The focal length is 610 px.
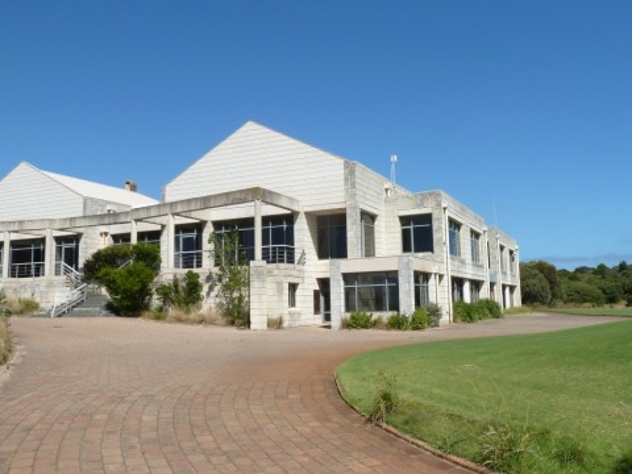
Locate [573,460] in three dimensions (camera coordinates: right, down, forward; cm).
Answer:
(236, 205, 548)

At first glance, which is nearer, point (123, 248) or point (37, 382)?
point (37, 382)

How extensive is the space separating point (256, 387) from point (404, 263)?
18.9 meters

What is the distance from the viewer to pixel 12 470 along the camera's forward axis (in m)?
5.80

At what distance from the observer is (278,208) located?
3328cm

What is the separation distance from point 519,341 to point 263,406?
7.24 m

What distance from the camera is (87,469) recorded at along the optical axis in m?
5.81

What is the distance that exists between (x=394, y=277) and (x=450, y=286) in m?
7.22

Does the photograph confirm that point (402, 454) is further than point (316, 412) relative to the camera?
No

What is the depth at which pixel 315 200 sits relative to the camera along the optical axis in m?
32.9

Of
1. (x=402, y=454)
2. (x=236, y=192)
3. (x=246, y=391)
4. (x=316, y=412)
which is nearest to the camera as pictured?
(x=402, y=454)

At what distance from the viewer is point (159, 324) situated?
26.5m

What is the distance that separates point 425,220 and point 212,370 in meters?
24.4

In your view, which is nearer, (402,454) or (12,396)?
(402,454)

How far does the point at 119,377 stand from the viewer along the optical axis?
11274 mm

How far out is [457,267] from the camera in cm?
3691

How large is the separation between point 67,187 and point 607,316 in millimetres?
35979

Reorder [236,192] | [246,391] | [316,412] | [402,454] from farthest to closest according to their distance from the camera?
[236,192], [246,391], [316,412], [402,454]

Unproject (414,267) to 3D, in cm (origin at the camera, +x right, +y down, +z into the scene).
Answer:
(467, 147, 2865)

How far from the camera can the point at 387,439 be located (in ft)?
22.7

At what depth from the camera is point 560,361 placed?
970 cm

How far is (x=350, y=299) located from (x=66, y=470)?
23995mm

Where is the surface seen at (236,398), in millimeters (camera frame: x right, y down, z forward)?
(-1196, 2430, 9180)
